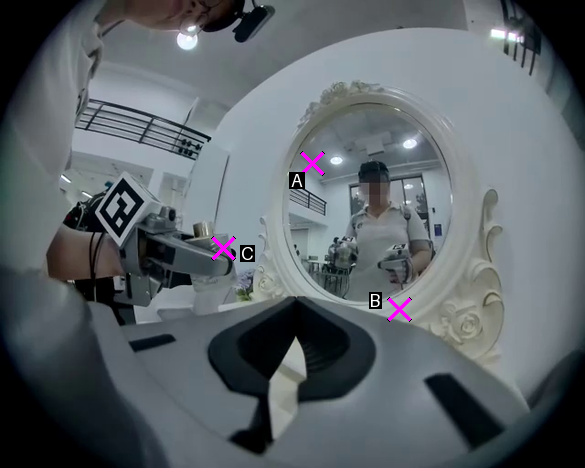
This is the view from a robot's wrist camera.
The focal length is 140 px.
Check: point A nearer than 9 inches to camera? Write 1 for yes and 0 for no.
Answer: 0
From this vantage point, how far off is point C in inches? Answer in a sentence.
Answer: The range from the camera to point C is 6.5 inches.
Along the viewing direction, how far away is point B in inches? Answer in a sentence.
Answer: Point B lies at roughly 7.4 inches from the camera.
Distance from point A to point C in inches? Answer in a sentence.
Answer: The estimated distance from point A to point C is 15.1 inches.
